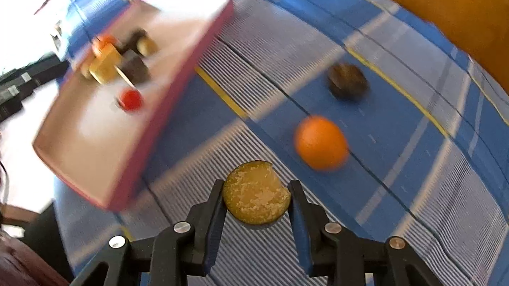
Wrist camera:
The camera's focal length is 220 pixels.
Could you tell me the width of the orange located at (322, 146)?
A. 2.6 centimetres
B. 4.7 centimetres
B.
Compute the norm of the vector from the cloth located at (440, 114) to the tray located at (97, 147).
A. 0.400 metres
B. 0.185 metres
A.
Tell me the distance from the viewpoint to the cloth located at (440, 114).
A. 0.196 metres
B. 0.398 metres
A.
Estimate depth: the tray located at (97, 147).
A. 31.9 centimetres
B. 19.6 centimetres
B.
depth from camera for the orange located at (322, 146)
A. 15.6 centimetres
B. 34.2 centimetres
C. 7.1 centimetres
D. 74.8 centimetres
A.
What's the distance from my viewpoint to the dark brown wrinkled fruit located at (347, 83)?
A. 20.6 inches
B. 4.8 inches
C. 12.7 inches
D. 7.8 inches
D.
